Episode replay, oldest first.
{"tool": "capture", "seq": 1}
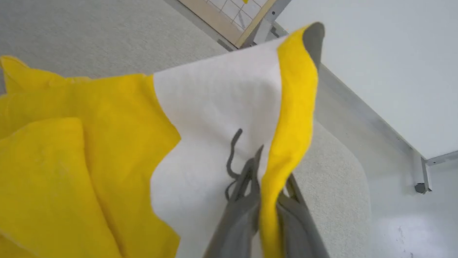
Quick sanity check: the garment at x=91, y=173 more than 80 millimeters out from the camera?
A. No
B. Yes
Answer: B
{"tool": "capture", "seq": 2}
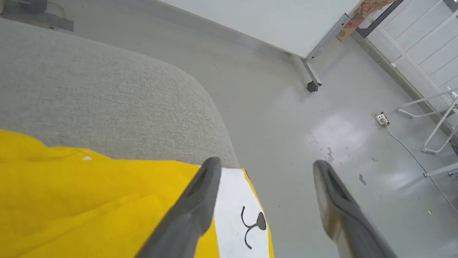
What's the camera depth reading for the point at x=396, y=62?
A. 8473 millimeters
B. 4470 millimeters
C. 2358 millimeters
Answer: C
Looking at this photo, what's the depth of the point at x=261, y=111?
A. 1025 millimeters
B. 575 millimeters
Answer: A
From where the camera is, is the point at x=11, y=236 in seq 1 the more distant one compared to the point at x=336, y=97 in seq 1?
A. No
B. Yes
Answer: A
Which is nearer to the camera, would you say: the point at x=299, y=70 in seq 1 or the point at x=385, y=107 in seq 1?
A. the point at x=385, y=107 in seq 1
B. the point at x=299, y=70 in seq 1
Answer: B
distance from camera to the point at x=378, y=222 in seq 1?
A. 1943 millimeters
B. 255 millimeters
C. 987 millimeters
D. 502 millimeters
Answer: C
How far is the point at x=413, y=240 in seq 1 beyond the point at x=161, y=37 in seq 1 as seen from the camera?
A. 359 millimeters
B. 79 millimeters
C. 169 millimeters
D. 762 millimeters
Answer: D
